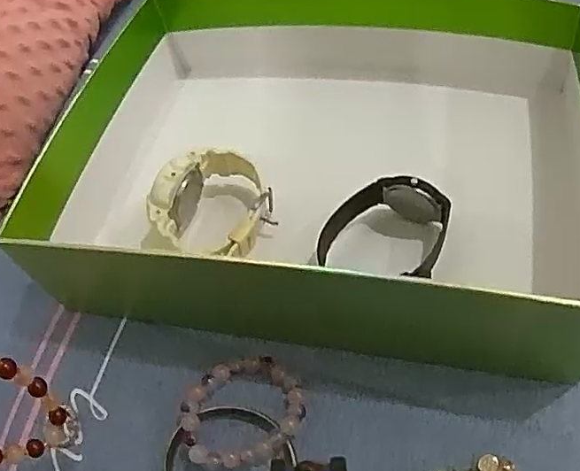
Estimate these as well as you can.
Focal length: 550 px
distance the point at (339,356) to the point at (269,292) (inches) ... 2.2
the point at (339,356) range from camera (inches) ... 9.7
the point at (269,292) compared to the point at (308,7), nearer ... point at (269,292)
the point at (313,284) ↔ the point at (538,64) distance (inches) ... 8.7
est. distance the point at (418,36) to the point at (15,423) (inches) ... 12.8
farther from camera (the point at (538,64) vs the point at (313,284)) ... point at (538,64)
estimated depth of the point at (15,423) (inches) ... 10.1
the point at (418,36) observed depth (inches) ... 12.5
